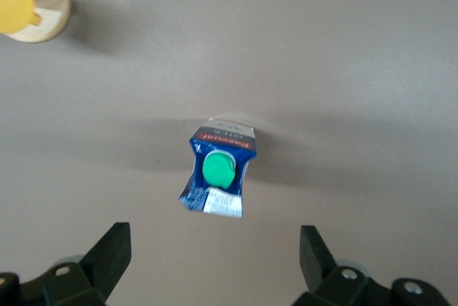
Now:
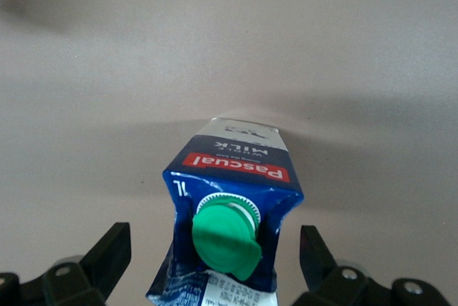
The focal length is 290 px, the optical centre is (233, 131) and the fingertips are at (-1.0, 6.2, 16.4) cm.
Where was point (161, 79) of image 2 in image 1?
[176, 90]
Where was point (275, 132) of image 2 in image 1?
[250, 129]
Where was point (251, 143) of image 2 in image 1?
[233, 132]
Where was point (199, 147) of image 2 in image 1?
[205, 131]
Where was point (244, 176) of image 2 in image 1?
[229, 145]
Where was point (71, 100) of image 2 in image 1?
[112, 101]
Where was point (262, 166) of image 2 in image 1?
[238, 141]
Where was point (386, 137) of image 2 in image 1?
[325, 138]
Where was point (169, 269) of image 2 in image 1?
[190, 185]
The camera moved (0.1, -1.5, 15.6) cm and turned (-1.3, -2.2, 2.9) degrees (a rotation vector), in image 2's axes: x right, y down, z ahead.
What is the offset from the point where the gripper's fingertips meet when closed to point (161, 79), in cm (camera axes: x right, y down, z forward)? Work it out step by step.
Match in image 1: (176, 90)
Lens distortion: small
With the camera's turn undone = (176, 90) rotated by (1.3, 2.2, -2.9) degrees = (185, 86)
Parallax in x = 185 − 161 = 24 px
Pixels from centre = 185 − 233 = -48 px
Depth = (focal length × move right − pixels from centre × move ahead) / parallax = (290 × 0.1 − (-48) × 15.6) / 24 = (29 − (-748.8)) / 24 = 777.8 / 24 = 32.4 cm
Right of the camera = (x − centre x) × depth / focal length = (161 − 233) × 32.4 / 290 = -8.0 cm
Down from the camera = (y − centre y) × depth / focal length = (79 − 131) × 32.4 / 290 = -5.8 cm
Offset = (right, down, depth) − fingertips = (-8.0, -5.8, 32.4) − (-1.0, 6.2, 16.4) = (-7.0, -12.0, 16.0) cm
Between the fingers? no
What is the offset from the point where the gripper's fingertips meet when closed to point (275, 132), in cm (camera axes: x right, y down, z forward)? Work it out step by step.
Match in image 1: (250, 129)
Lens distortion: small
With the camera's turn undone = (250, 129) rotated by (1.3, 2.2, -2.9) degrees = (261, 121)
Parallax in x = 261 − 275 = -14 px
Pixels from centre = 261 − 233 = 28 px
Depth = (focal length × move right − pixels from centre × move ahead) / parallax = (290 × 0.1 − 28 × 15.6) / (-14) = (29 − 436.8) / (-14) = -407.8 / (-14) = 29.1 cm
Right of the camera = (x − centre x) × depth / focal length = (275 − 233) × 29.1 / 290 = 4.2 cm
Down from the camera = (y − centre y) × depth / focal length = (132 − 131) × 29.1 / 290 = 0.1 cm
Offset = (right, down, depth) − fingertips = (4.2, 0.1, 29.1) − (-1.0, 6.2, 16.4) = (5.2, -6.1, 12.7) cm
Between the fingers? no
